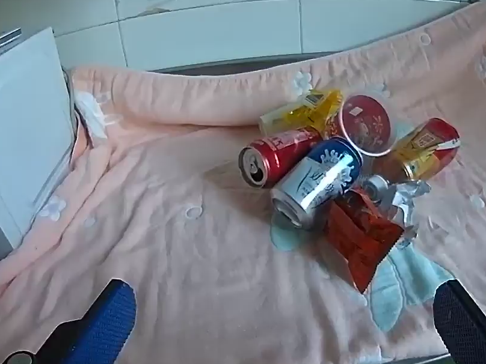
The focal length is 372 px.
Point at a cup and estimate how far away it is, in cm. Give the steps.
Location: (365, 124)
Opposite edges: (338, 110), (395, 140)
Span in pixels = sqrt((395 - 338)^2 + (140 - 110)^2) = 64 px
Real span: about 8.7 cm
Depth = focal length * real span / span in pixels = 372 * 8.7 / 64 = 50.6 cm
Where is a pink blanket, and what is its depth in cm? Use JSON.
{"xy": [185, 272], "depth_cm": 39.2}
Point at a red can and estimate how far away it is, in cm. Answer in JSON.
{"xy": [274, 154], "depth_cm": 44.4}
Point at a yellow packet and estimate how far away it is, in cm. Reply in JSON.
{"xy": [303, 110], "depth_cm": 51.7}
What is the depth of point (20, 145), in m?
0.413
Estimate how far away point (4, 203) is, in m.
0.368
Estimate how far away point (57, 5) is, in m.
0.531
